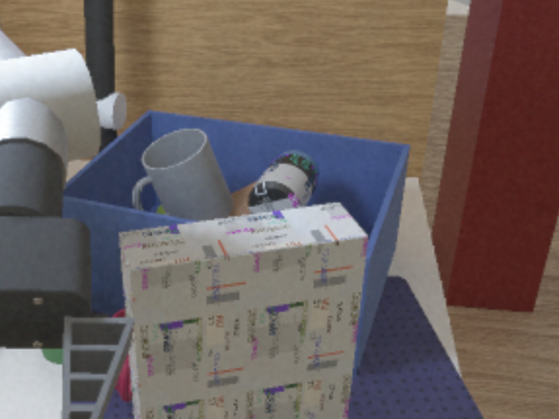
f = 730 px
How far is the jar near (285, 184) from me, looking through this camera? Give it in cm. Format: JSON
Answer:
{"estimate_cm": 91.9}
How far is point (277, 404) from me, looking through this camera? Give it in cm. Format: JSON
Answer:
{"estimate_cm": 69.5}
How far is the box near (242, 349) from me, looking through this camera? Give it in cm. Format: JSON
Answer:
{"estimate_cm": 64.7}
